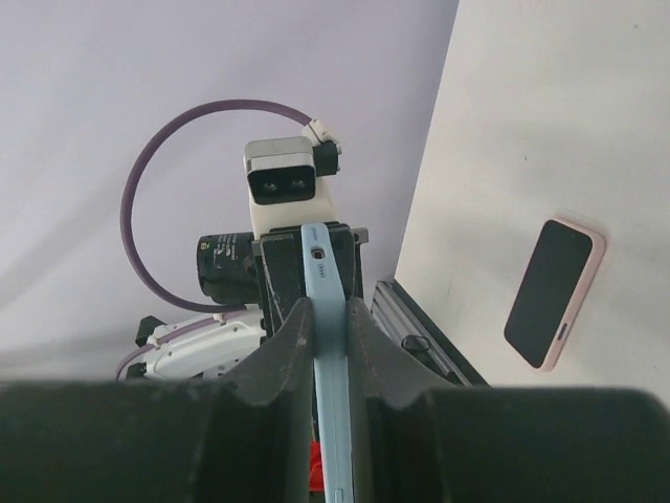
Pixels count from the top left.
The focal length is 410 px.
Q1. Next: overall length of the phone. Measure in cm.
A1. ~14.7 cm.

